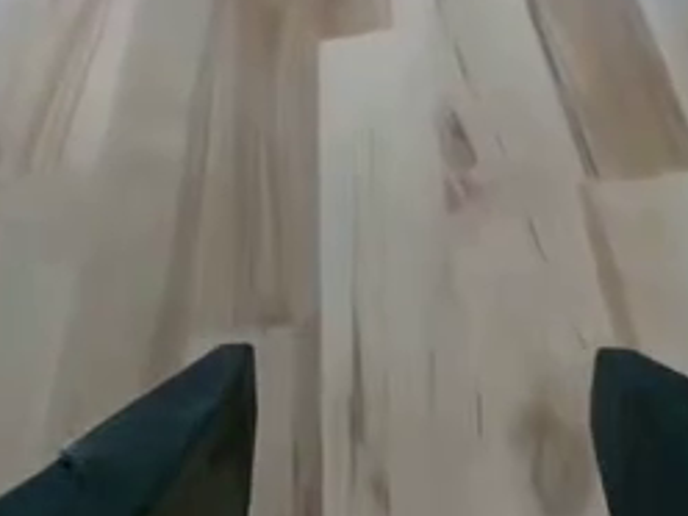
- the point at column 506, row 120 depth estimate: 34 cm.
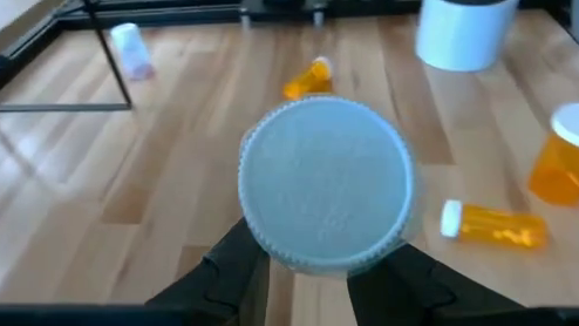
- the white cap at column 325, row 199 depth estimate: 6 cm.
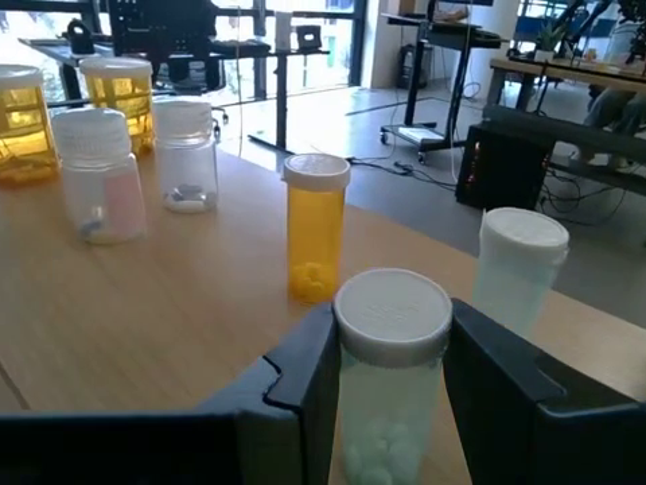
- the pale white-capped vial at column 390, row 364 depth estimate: 9 cm.
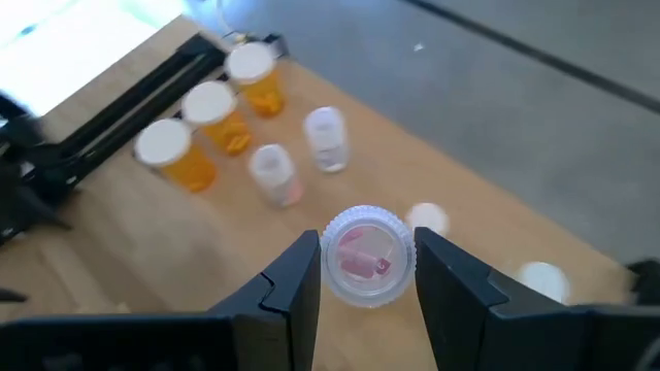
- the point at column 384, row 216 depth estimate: 11 cm.
